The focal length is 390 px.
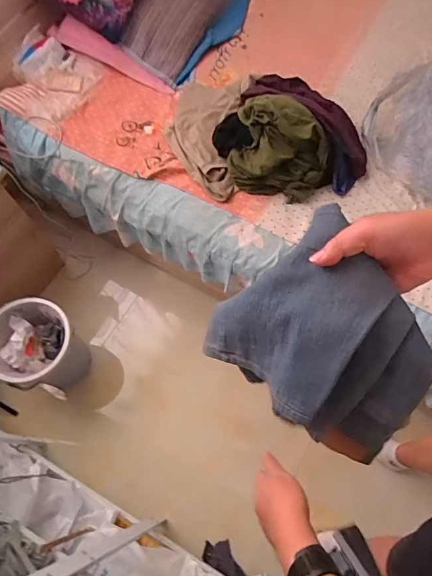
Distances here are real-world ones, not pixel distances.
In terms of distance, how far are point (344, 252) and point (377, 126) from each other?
98.7 centimetres

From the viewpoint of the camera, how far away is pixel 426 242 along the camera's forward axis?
35.3 cm

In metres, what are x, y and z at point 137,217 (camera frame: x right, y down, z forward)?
(-0.220, -0.195, 1.183)

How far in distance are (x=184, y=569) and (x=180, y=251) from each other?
88.3 centimetres

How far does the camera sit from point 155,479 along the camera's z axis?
4.158 ft

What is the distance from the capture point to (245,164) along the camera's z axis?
110.6 cm

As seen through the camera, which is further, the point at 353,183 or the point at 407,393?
the point at 353,183

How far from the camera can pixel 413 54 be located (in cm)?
128.1

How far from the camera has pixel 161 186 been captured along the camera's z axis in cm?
116.3

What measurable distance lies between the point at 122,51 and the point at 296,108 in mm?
586

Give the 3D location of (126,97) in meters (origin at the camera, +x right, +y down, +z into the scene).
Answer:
(-0.263, -0.569, 1.294)

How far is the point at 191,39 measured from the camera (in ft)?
4.373

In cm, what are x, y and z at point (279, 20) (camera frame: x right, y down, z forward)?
(21.4, -85.5, 136.4)

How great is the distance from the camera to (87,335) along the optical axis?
2.059 metres

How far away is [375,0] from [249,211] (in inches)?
34.55

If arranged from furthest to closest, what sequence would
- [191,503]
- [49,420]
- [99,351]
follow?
1. [99,351]
2. [49,420]
3. [191,503]

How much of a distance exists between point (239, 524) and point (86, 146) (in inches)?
48.09

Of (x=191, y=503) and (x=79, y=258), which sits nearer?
(x=191, y=503)

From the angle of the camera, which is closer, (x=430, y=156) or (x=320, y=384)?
(x=320, y=384)

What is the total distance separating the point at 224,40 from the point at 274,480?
135.9cm

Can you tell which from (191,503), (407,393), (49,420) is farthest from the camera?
(49,420)

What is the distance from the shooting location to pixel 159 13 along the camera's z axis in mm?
1283

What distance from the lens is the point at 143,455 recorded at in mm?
1316
